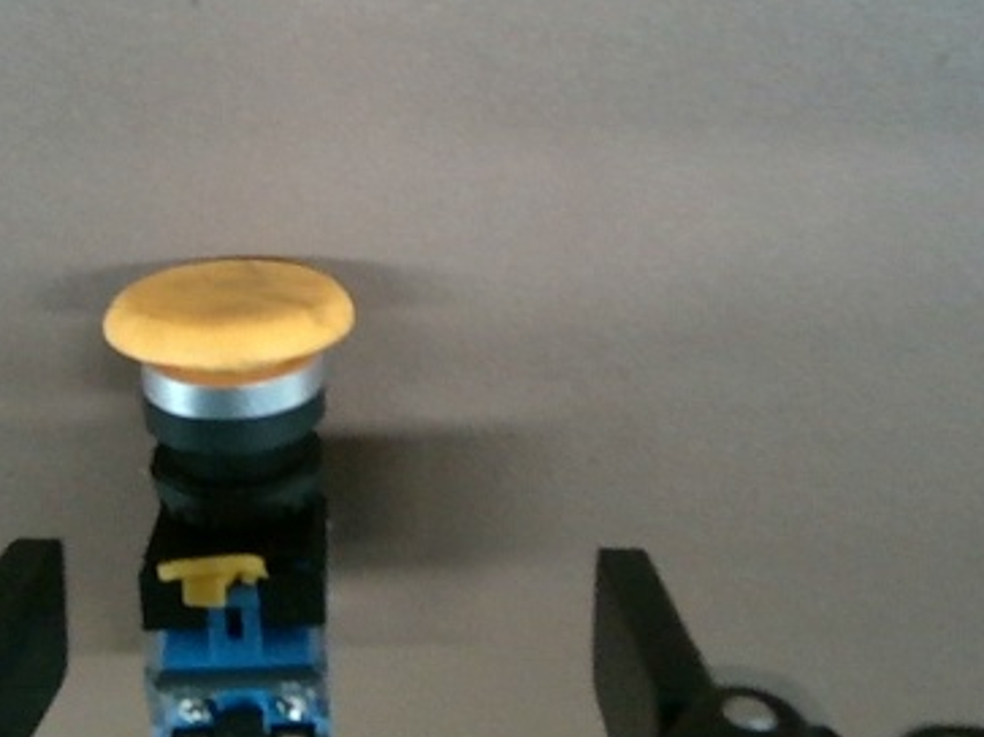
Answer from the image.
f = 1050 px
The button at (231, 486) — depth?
6 in
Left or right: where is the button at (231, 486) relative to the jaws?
left
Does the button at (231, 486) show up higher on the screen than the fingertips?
yes
